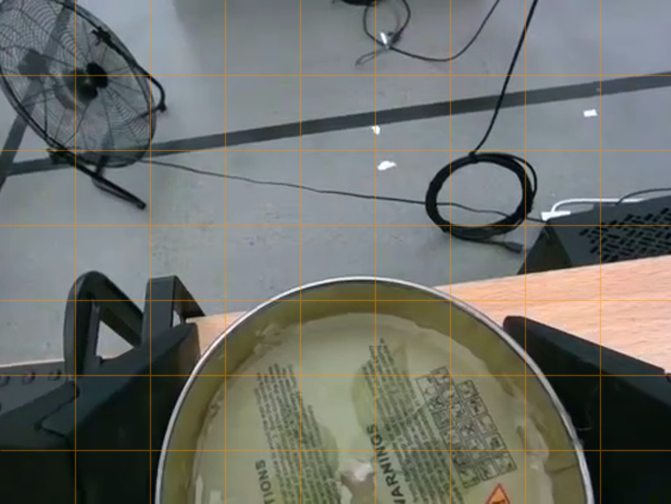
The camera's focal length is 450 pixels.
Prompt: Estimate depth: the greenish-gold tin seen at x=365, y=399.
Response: 0.10m

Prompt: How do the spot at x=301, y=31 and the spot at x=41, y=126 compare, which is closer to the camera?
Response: the spot at x=41, y=126

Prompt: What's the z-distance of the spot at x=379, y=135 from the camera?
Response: 1.55m

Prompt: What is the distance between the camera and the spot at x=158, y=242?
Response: 1.39m

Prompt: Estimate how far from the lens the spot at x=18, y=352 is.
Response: 1.23m

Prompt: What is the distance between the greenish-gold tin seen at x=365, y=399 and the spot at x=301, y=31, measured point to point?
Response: 2.06m

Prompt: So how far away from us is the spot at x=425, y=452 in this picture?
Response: 0.10m

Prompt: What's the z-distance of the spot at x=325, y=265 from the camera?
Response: 1.31m

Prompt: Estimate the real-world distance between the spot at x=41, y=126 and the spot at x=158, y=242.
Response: 0.45m

